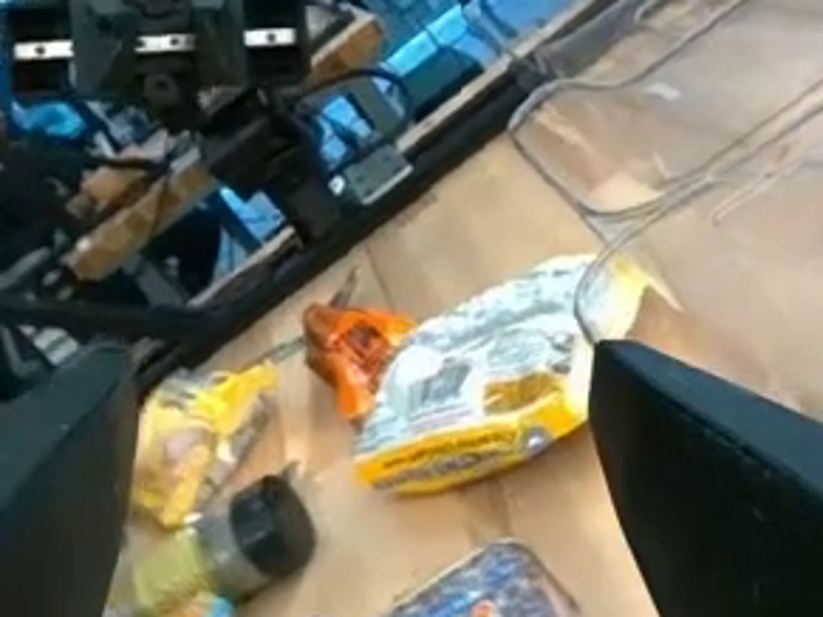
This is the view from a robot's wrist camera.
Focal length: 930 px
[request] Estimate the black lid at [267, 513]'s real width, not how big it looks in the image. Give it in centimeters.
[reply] It's about 3.9 centimeters across.
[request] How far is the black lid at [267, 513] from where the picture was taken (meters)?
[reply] Somewhere near 0.441 meters.
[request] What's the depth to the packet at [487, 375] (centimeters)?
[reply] Close to 39.4 centimeters.
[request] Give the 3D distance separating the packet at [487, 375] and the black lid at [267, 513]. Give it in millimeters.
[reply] ~129 millimeters
